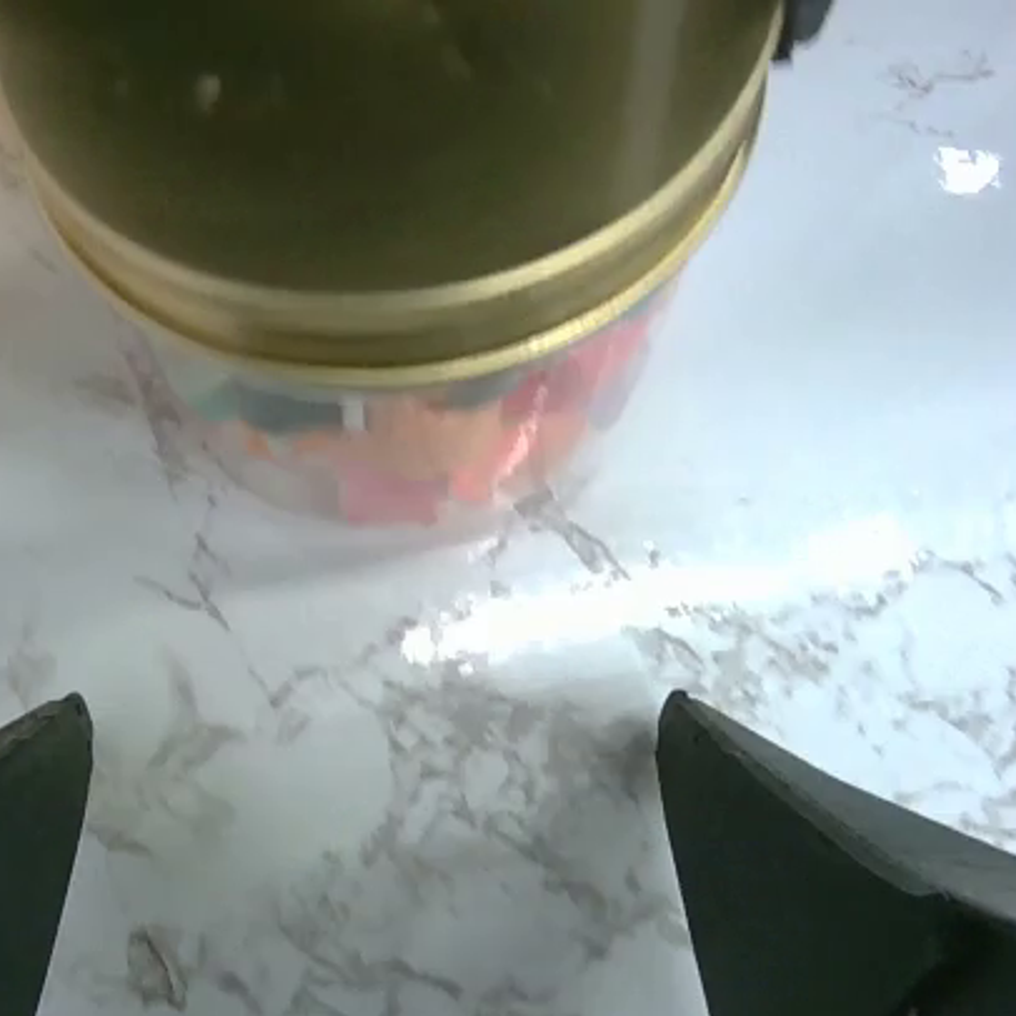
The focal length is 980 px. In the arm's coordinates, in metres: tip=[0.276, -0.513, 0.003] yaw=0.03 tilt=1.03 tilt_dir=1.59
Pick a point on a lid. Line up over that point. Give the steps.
Lid: pixel (344, 186)
Going straight down, the gripper lands at: (371, 728)
Error right in the picture ≈ -0.003 m
Error up in the picture ≈ 0.048 m
Picture right, in the arm's axes = (cos(yaw), sin(yaw)) = (cos(0.03), sin(0.03)) = (1.000, 0.030)
Picture up, in the arm's axes = (-sin(yaw), cos(yaw)) = (-0.030, 1.000)
Move = error right × picture right + error up × picture up = -0.003 × (1.000, 0.030) + 0.048 × (-0.030, 1.000) = (-0.004, 0.048) m
Goal = tip + move = (0.276, -0.513) + (-0.004, 0.048) = (0.272, -0.465) m
Length of the move = √((-0.004)² + 0.048²) = 0.048 m
Lined up already (within 0.02 m)? 0.048 ≥ 0.02, so no
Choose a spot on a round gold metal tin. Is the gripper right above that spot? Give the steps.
Round gold metal tin: pixel (431, 336)
Going straight down, the gripper lands at: (371, 728)
Error right in the picture ≈ 0.006 m
Error up in the picture ≈ 0.035 m
Picture right, in the arm's axes = (cos(yaw), sin(yaw)) = (cos(0.03), sin(0.03)) = (1.000, 0.030)
Picture up, in the arm's axes = (-sin(yaw), cos(yaw)) = (-0.030, 1.000)
Move = error right × picture right + error up × picture up = 0.006 × (1.000, 0.030) + 0.035 × (-0.030, 1.000) = (0.005, 0.035) m
Goal = tip + move = (0.276, -0.513) + (0.005, 0.035) = (0.281, -0.478) m
Length of the move = √(0.005² + 0.035²) = 0.035 m
Lined up (within 0.02 m)? 0.035 ≥ 0.02, so no
